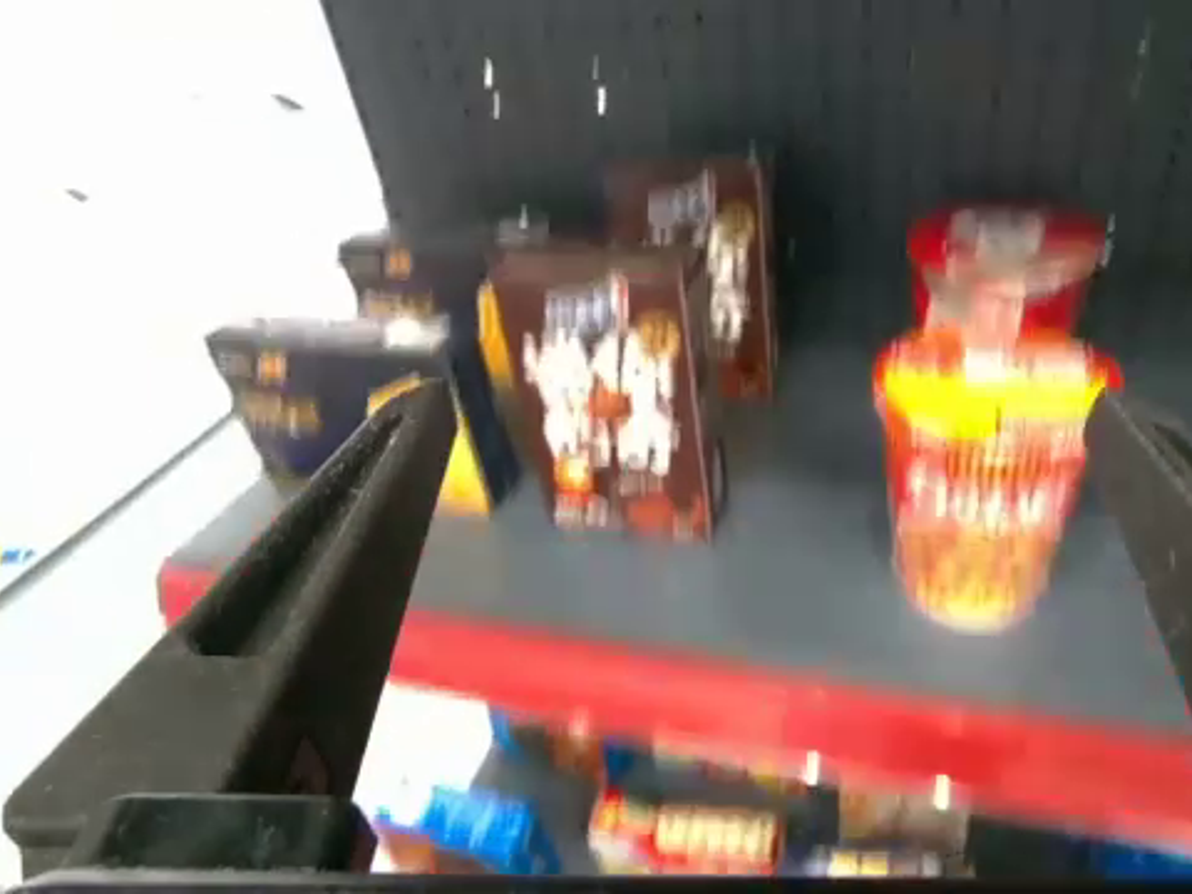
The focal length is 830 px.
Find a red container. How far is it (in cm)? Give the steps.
Position in the image: (1024, 247)
Opposite edges: (913, 261), (1089, 273)
Apparent size = √((1089 − 913)² + (273 − 261)²) = 176 px
True size ≈ 8.7 cm
Distance from the camera = focal length × true size / apparent size = 830 × 8.7 / 176 = 41.0 cm
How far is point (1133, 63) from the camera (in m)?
0.45
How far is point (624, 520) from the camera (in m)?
0.43
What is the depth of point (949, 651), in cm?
35.9
